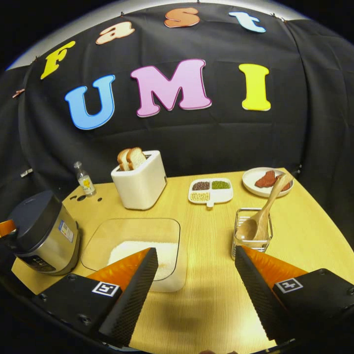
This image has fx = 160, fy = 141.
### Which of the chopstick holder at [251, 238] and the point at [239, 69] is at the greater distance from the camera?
The point at [239, 69].

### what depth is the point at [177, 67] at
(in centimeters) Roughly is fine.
61 centimeters.

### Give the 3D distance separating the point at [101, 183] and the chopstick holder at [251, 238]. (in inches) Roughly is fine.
33 inches.

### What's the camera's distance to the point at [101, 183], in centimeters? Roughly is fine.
85 centimeters.

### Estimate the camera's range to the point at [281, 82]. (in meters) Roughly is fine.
0.59 meters.

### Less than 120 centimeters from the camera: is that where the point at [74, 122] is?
Yes.

